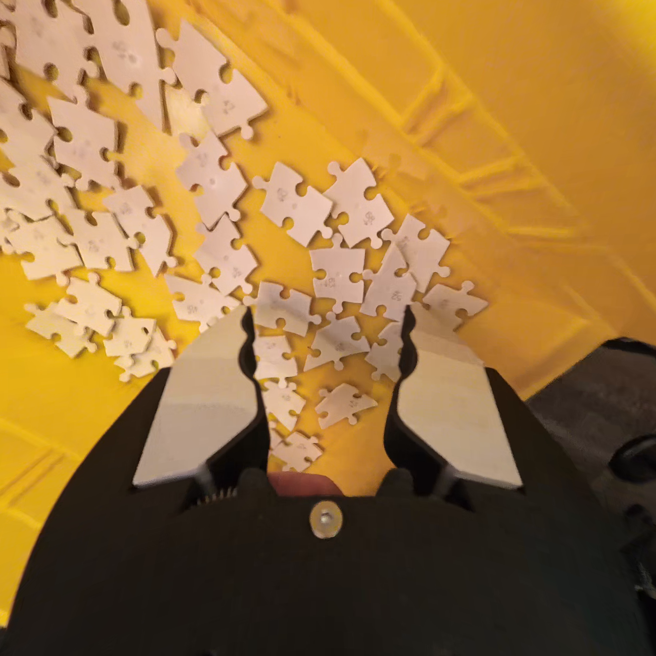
**Question:** Tell me how far into the scene the yellow bin seen at (479, 106) sits, measured from the camera. Answer in inches. Round it.
**Answer:** 2 inches.

**Question:** What's the distance from my viewpoint to the spot at (325, 413)? Answer in inches. Round it.
**Answer:** 7 inches.

**Question:** Tell me how far into the scene the spot at (626, 459) sits, measured from the camera. Answer in inches. Round it.
**Answer:** 42 inches.

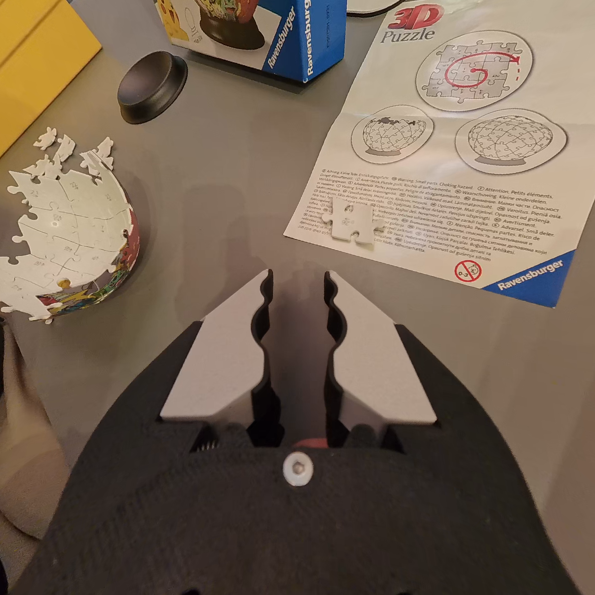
**Question:** Tell me how far into the scene the blue puzzle box seen at (257, 32) sits, measured from the camera. Answer in inches. Round it.
**Answer:** 7 inches.

**Question:** What's the distance from my viewpoint to the half-built puzzle ball seen at (67, 231)? Answer in inches. Round it.
**Answer:** 8 inches.

**Question:** Tell me how far into the scene the black round stand seen at (151, 87) sits, measured from the camera. Answer in inches. Round it.
**Answer:** 10 inches.

